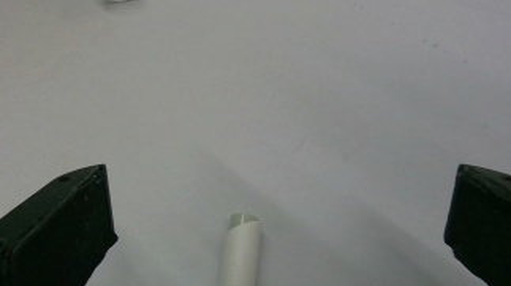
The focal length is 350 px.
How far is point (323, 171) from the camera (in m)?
0.14
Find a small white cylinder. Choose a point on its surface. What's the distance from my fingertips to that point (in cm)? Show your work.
Where the fingertips would meet: pixel (273, 171), depth ≈ 11.2 cm
Small white cylinder: pixel (238, 267), depth ≈ 11.4 cm
Forward = object depth - fingertip depth = 11.4 - 11.2 = 0.2 cm
Right of the fingertips ≈ -1.2 cm
Down from the fingertips ≈ 3.2 cm
Straight-line distance = √(forward² + right² + down²) = √(0.2² + (-1.2)² + 3.2²) = 3.4 cm
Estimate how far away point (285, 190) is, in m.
0.13
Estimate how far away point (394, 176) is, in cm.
13.1
